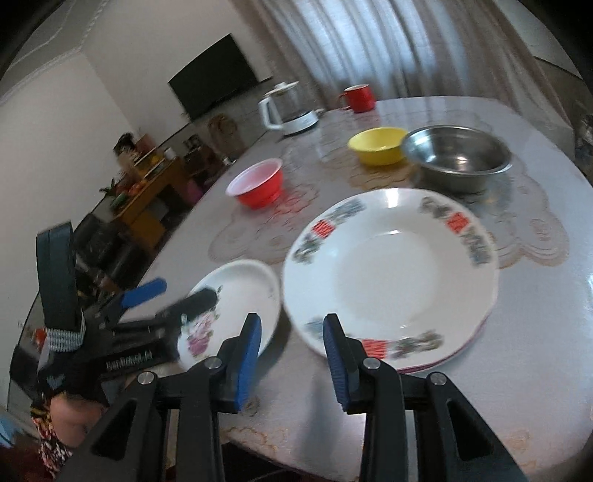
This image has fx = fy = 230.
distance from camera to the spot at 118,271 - 1.99 meters
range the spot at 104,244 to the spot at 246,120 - 2.14 meters
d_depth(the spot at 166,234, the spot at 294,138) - 1.96 meters
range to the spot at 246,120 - 1.96 meters
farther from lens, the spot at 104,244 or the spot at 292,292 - the spot at 104,244
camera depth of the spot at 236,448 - 0.15 meters
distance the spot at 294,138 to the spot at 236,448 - 0.73 meters
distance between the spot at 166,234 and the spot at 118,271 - 0.82 meters
